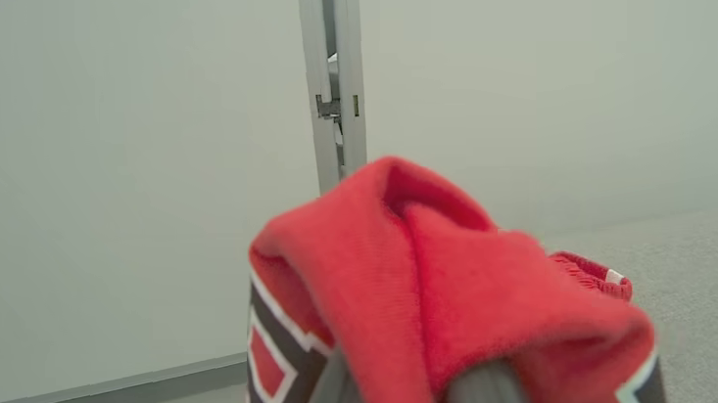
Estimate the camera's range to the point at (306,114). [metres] 0.697 m
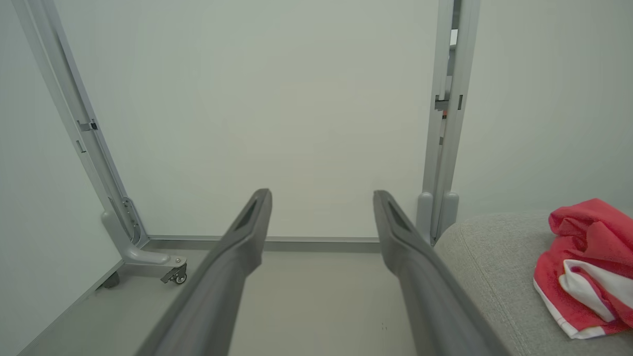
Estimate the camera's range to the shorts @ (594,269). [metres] 0.221 m
